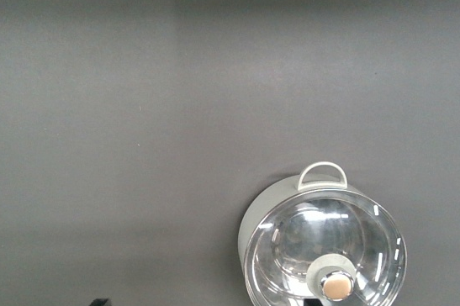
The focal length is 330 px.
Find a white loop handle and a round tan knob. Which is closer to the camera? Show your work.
White loop handle: at (319, 183), depth ≈ 46.8 cm
Round tan knob: at (336, 284), depth ≈ 42.2 cm
Comparison: 42.2 < 46.8
Closer: round tan knob
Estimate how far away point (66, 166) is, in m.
0.575
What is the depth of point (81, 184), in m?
0.583
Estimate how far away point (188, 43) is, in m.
0.533
